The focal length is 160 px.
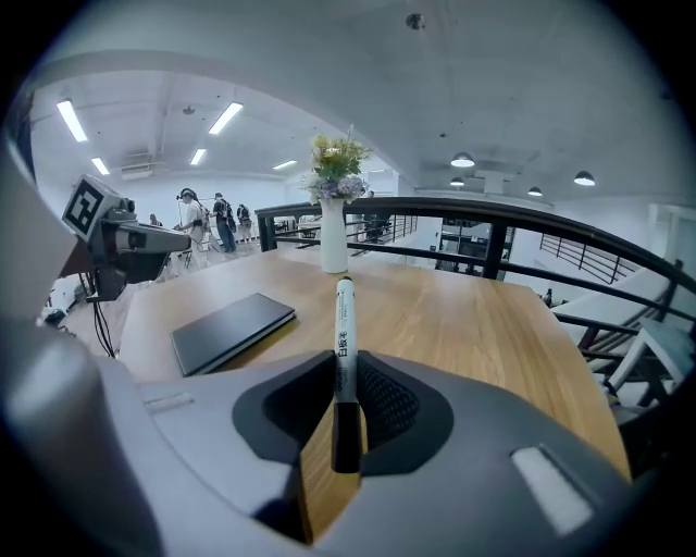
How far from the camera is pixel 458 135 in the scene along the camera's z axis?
252.5 centimetres

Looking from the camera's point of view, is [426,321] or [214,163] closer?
[426,321]

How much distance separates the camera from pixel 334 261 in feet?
1.748

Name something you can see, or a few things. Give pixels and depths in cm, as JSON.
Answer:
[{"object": "white marker pen", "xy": [344, 327], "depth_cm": 11.8}]

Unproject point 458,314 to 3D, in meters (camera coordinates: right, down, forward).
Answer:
(0.228, 0.088, 0.299)

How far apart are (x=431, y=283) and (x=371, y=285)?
0.179 m

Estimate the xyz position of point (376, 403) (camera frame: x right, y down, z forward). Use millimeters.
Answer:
(16, 74, 78)

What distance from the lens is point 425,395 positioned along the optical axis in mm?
58

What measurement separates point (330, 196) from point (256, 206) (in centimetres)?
580.3

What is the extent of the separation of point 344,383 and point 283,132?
471.5 cm

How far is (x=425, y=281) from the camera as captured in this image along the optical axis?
1.524ft

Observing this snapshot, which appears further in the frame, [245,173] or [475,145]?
[245,173]

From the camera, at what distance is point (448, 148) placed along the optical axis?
10.188 feet

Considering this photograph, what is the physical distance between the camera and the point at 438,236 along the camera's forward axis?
5.509m

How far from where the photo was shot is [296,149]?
3.884m

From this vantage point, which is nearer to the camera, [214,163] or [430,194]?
[214,163]

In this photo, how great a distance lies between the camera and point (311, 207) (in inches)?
35.48

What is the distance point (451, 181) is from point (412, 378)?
605.6 cm
